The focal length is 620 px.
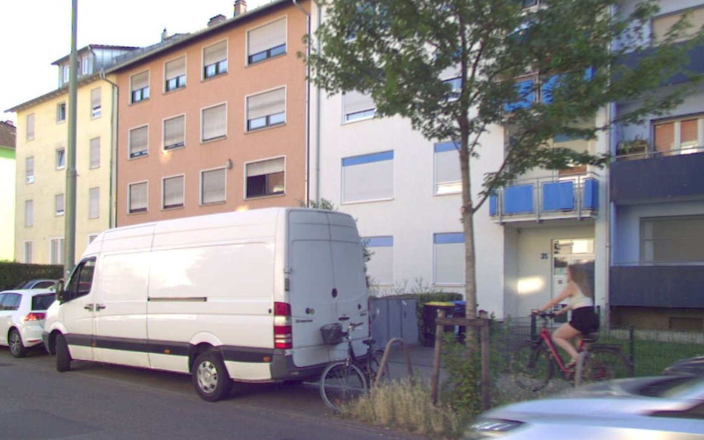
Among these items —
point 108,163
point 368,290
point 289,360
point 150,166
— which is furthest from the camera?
point 108,163

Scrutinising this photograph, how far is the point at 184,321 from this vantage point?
28.7 feet

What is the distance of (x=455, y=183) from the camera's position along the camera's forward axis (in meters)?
20.1

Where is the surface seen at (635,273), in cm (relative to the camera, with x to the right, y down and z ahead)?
(725, 136, 1667)

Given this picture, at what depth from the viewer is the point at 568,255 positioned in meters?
20.2

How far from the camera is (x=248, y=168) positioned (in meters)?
26.0

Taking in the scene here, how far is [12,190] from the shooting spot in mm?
47335

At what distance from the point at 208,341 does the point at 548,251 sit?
44.2 feet

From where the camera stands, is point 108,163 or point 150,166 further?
point 108,163

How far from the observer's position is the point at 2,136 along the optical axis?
4971 centimetres

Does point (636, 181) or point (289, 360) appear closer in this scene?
point (289, 360)

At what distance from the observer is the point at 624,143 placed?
716 inches

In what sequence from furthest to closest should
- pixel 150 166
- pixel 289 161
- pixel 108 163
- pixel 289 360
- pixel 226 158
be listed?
pixel 108 163 → pixel 150 166 → pixel 226 158 → pixel 289 161 → pixel 289 360

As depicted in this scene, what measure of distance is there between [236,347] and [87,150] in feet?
96.7

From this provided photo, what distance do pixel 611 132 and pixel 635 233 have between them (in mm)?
12331

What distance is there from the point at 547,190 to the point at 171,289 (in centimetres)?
1363

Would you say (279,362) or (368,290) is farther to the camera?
(368,290)

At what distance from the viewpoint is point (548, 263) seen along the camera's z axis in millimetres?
19248

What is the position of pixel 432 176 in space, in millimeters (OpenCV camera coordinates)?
(2535, -1337, 20548)

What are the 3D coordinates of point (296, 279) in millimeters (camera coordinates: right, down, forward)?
(-721, 737, 7829)

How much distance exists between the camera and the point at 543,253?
762 inches

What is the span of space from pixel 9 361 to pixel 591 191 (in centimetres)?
1482

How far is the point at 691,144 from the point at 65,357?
54.2ft
